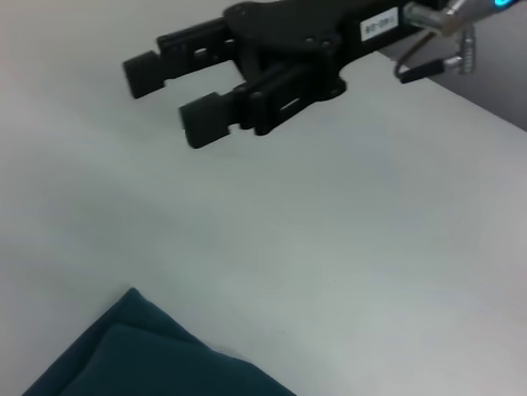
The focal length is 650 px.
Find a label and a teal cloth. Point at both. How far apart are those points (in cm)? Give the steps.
Label: at (385, 21), depth ≈ 32.0 cm
Teal cloth: at (136, 372), depth ≈ 40.6 cm
Gap in the image plane ≈ 22.6 cm
Depth gap = 40.6 − 32.0 = 8.6 cm
Total distance = √(gap in the image plane² + depth gap²) = √(22.6² + 8.6²) = 24.2 cm
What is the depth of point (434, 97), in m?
0.66
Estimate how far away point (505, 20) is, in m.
0.63
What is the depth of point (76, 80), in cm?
55.3
